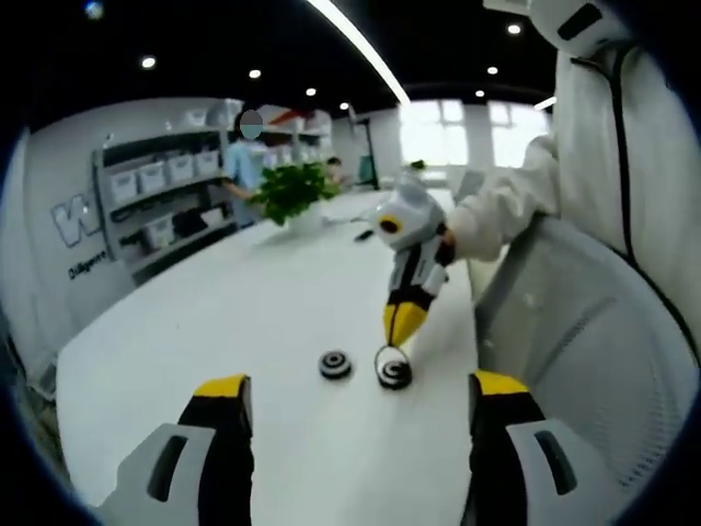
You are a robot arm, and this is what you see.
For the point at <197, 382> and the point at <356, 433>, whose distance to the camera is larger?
point at <197, 382>
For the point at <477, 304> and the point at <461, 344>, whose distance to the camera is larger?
point at <477, 304>
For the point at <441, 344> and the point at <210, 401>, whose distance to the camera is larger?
point at <441, 344>
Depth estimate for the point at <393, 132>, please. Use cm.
453.4
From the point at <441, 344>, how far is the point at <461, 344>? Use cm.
3.0
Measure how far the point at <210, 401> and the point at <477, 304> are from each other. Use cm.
41.5
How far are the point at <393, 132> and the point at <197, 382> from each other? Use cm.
547.5
